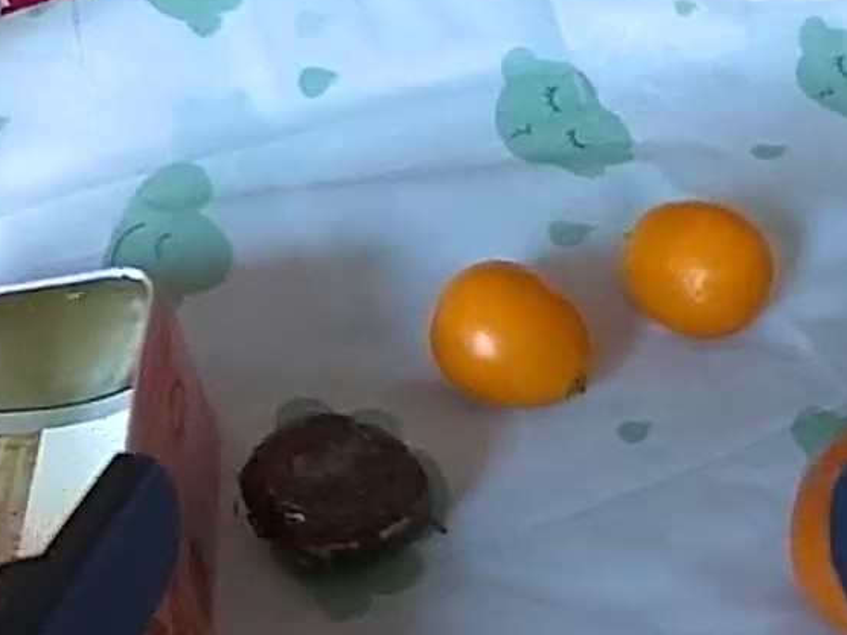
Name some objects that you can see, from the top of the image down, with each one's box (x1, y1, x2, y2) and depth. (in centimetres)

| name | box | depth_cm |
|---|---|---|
| large orange fruit | [620, 201, 775, 340] | 23.3 |
| large orange fruit | [430, 262, 591, 408] | 22.0 |
| dark brown dried mushroom | [239, 411, 434, 570] | 18.6 |

